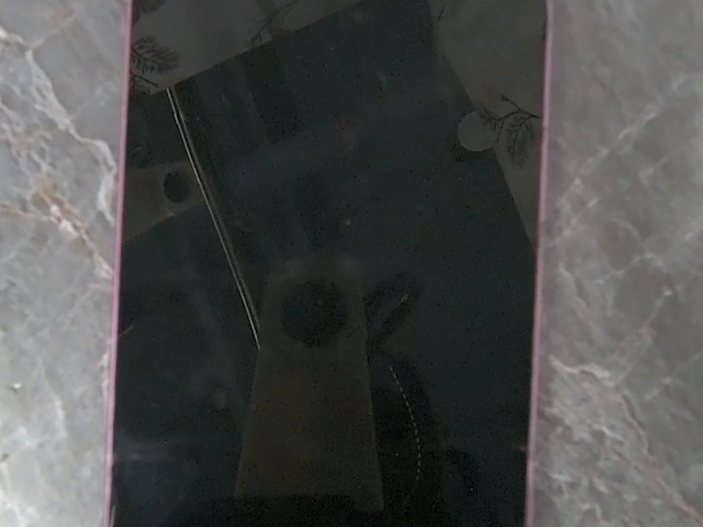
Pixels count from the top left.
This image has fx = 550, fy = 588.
Q: Work out how far point 53,308 is from the phone seen at 332,270.
A: 5.1 centimeters
Q: Tell me the distance from the viewpoint to point 314,158.
A: 9.9 centimeters
Q: So how far is point 78,267 from point 479,496?
A: 8.1 centimeters
Q: Depth reading at the phone seen at 332,270?
A: 9.7 centimeters
Q: What depth does the camera see point 53,308 at?
A: 9.5 centimeters
Q: From the camera, how far is point 124,416?
A: 9.1 centimeters
